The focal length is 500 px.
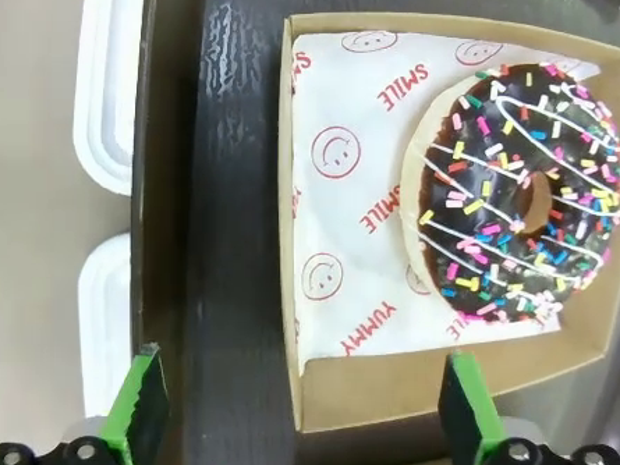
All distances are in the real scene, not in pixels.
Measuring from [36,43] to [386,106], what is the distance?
281mm

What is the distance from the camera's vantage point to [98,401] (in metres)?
0.381

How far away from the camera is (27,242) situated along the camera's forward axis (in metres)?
0.355

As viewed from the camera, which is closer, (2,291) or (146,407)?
(146,407)

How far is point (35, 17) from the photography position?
312mm

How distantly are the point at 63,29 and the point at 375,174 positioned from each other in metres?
0.274

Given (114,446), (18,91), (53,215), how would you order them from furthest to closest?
(53,215) > (18,91) > (114,446)

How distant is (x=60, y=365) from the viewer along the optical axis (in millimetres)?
388

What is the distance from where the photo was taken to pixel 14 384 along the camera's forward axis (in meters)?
0.381

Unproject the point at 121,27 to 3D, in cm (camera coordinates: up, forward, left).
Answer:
(14.7, 32.4, 13.3)

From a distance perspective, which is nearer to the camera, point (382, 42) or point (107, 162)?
point (382, 42)

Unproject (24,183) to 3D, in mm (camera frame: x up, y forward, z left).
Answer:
(37, 343, 217)

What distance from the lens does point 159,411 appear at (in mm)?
126

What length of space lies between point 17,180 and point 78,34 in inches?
4.75

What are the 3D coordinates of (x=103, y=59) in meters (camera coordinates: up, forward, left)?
(0.121, 0.317, 0.142)

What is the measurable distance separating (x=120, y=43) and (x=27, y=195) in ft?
0.447

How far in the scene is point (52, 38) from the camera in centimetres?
32.0

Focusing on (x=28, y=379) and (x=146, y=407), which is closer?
(x=146, y=407)

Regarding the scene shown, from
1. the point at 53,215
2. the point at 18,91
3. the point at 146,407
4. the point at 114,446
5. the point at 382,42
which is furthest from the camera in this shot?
the point at 53,215

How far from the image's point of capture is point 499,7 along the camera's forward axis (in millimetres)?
198

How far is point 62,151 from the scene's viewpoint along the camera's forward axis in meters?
0.345

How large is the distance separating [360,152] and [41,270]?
29.8 cm

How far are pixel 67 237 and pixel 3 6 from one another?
0.188m
